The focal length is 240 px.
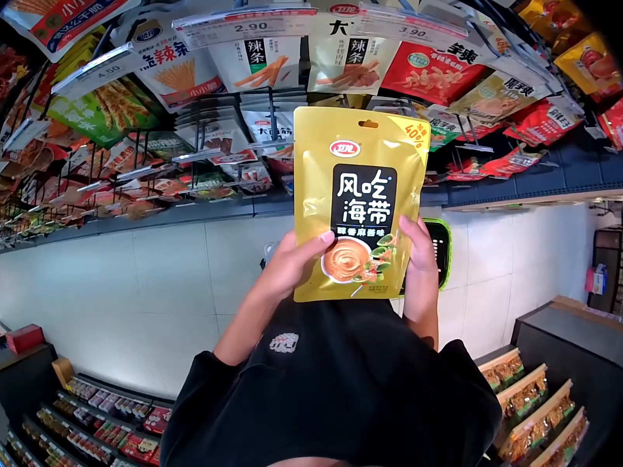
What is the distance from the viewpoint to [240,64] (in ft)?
0.904

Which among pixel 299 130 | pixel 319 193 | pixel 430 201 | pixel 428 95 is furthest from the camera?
pixel 430 201

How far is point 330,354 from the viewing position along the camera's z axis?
0.888 feet

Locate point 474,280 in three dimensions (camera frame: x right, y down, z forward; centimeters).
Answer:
(127.7, 34.8, 152.7)

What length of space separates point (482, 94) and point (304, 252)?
0.457m

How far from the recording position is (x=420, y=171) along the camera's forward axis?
11.14 inches

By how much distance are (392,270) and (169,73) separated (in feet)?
1.524

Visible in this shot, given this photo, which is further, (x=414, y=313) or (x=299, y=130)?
(x=414, y=313)

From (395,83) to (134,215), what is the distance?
1.277 m

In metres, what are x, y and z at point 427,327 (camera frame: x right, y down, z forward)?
(0.206, 0.160, 0.364)

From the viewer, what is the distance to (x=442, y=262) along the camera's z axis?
1.101 meters

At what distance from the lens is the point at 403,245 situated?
322 millimetres

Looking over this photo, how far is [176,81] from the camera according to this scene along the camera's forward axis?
297 millimetres

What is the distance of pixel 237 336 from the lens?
1.095ft

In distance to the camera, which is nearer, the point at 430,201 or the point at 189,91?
the point at 189,91

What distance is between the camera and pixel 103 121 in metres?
0.275

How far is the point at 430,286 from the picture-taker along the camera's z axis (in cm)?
34.7

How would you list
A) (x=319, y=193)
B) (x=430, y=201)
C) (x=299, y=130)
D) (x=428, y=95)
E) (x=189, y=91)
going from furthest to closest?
(x=430, y=201) > (x=428, y=95) > (x=189, y=91) > (x=319, y=193) > (x=299, y=130)

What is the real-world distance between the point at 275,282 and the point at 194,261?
1.182m

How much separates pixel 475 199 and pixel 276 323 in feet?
4.179

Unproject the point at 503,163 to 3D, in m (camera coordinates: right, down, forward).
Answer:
(0.772, -0.277, 0.699)

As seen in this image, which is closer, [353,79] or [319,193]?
[319,193]

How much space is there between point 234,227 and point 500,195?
1.408m
